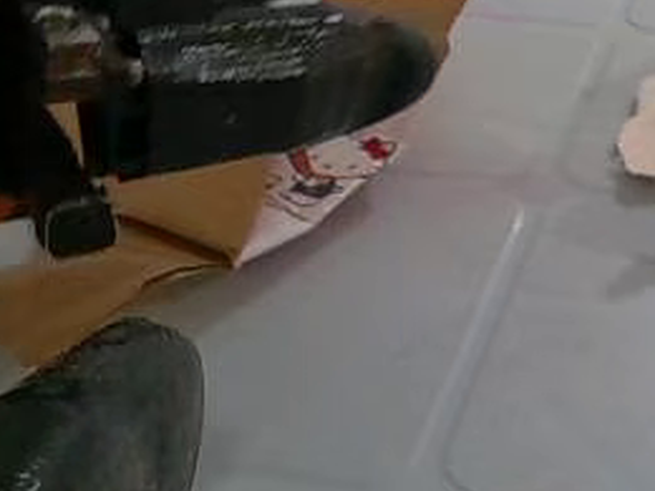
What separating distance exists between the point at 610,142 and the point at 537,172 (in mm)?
29

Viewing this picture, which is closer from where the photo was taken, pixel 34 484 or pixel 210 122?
pixel 34 484

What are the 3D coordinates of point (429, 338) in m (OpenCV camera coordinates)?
(0.023, 0.021, 0.225)

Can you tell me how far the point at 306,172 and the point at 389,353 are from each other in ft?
0.210

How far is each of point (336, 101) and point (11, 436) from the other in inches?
5.26

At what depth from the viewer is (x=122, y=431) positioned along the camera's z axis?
0.081m

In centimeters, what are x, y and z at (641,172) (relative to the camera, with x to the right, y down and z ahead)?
(8.6, -2.0, 27.3)

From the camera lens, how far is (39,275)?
0.238m

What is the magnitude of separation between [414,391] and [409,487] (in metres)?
0.026

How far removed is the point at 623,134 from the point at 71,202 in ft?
0.564

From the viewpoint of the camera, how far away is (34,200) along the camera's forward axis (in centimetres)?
17.8

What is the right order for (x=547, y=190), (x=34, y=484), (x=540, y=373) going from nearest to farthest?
1. (x=34, y=484)
2. (x=540, y=373)
3. (x=547, y=190)

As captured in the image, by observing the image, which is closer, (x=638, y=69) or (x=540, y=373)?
(x=540, y=373)

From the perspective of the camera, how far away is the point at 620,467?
19.3 cm

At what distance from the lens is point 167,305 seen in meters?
0.237

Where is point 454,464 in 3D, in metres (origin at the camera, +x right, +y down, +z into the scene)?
(0.025, 0.043, 0.196)

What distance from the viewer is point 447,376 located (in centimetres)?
21.6

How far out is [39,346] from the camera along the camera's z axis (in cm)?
22.4

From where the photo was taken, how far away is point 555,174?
27.7 cm

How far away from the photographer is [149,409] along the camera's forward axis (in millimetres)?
87

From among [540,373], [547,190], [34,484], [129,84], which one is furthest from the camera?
[547,190]

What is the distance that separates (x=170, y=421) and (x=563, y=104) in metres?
0.241

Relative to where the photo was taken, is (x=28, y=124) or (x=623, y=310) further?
(x=623, y=310)
